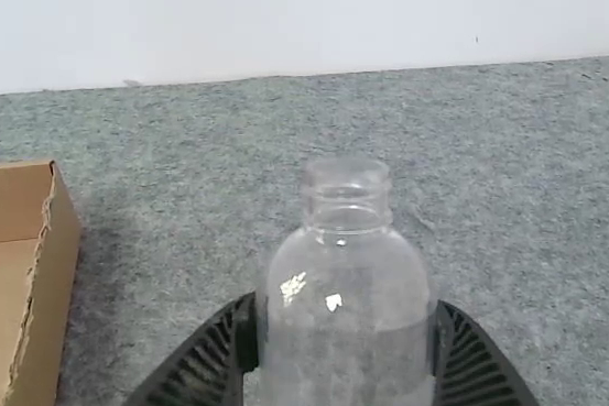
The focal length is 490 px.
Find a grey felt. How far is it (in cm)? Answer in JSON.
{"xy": [544, 180], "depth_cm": 34.7}
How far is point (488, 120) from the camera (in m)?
0.40
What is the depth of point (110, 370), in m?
0.23
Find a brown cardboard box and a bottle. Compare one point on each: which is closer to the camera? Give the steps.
Brown cardboard box: at (33, 294), depth ≈ 20.3 cm
Bottle: at (346, 303), depth ≈ 11.4 cm
Depths: 11.4 < 20.3
Closer: bottle
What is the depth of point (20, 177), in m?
0.25
